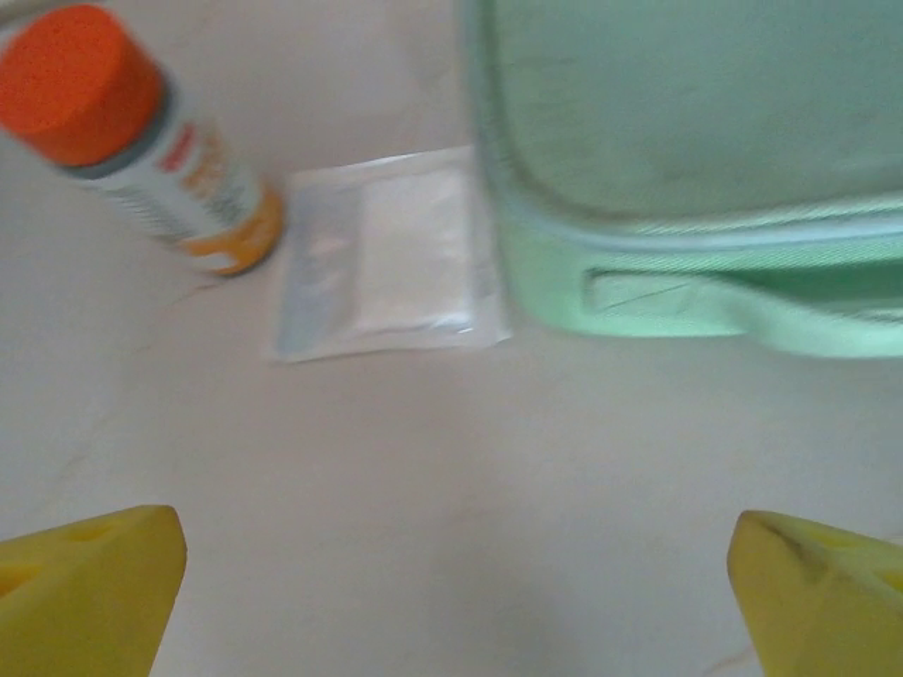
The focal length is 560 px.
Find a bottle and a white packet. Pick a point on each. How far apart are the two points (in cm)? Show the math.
Bottle: at (86, 98), depth ≈ 16.7 cm
White packet: at (387, 257), depth ≈ 24.6 cm
Gap in the image plane ≈ 9.1 cm
Depth gap = 24.6 - 16.7 = 7.9 cm
Total distance = √(gap in the image plane² + depth gap²) = √(9.1² + 7.9²) = 12.1 cm
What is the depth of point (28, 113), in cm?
17.0
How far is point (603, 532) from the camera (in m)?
0.195
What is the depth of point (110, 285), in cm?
28.2
